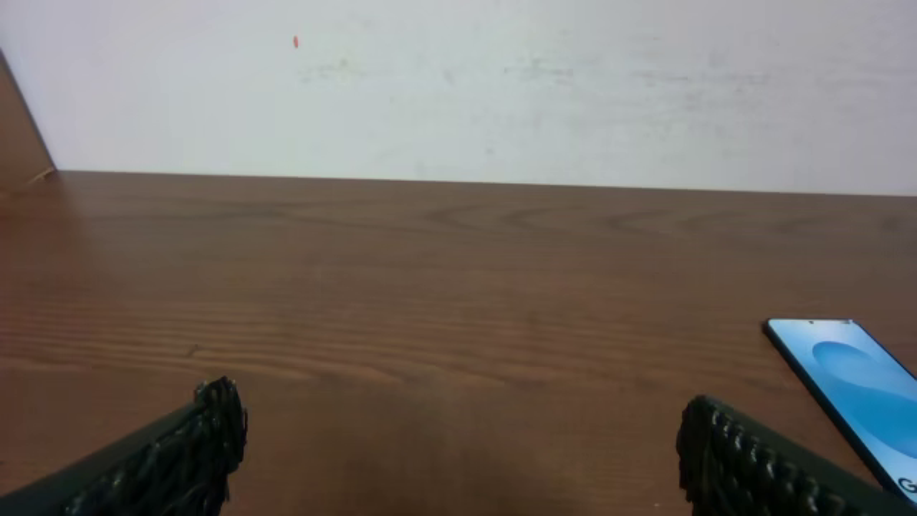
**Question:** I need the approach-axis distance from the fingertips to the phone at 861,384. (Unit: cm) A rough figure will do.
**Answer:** 18

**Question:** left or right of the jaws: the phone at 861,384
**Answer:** right

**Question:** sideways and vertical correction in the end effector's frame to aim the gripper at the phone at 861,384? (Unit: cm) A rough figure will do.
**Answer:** 27 right, 14 down

